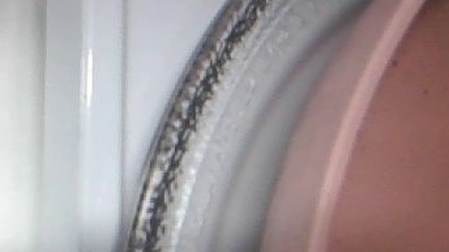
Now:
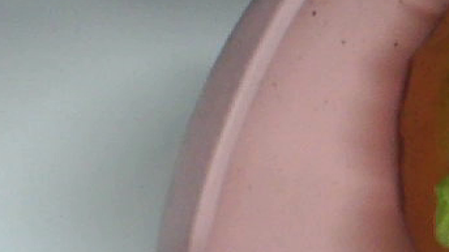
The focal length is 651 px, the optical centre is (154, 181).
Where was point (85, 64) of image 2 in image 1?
out of view
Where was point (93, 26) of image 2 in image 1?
out of view
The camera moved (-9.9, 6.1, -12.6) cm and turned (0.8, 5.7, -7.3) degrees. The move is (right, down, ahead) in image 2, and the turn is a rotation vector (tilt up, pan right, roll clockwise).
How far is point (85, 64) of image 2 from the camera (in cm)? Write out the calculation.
In image 1: out of view, so can't triangulate
Depth: about 24.5 cm
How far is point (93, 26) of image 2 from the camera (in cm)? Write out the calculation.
In image 1: out of view, so can't triangulate
Depth: about 24.6 cm
